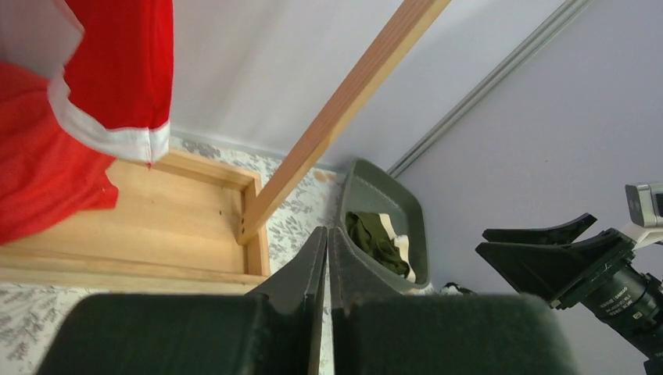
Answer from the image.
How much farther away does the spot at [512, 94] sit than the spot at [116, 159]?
The gap is 317 millimetres.
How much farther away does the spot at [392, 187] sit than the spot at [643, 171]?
The gap is 332 millimetres.
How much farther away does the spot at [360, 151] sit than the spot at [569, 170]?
The gap is 222 millimetres.
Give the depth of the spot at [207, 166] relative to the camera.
It's about 598 millimetres away.
